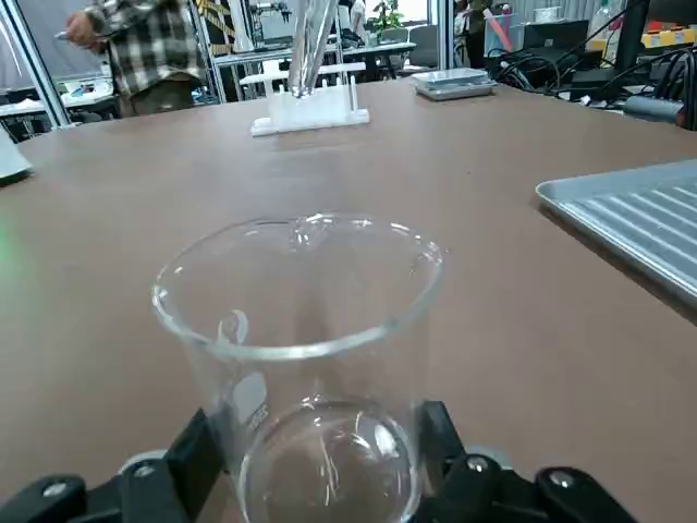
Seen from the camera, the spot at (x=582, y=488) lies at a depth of 9.2 centimeters.
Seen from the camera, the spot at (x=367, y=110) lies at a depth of 89.5 centimeters.
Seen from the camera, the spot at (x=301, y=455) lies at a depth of 15.3 centimeters.
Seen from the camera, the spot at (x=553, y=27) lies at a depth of 106.1 centimeters.
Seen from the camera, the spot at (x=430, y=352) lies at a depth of 22.6 centimeters.
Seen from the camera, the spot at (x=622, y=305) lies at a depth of 24.1 centimeters.
